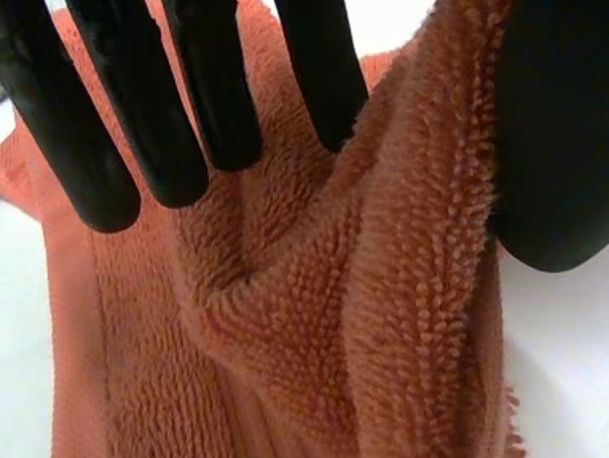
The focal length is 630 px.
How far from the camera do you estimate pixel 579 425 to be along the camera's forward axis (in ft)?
0.436

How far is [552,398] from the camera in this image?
0.138 metres

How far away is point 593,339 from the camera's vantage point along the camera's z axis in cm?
14.6

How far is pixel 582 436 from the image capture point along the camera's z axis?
13.1cm

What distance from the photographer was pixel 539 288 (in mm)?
158

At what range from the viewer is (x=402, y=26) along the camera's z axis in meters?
0.297
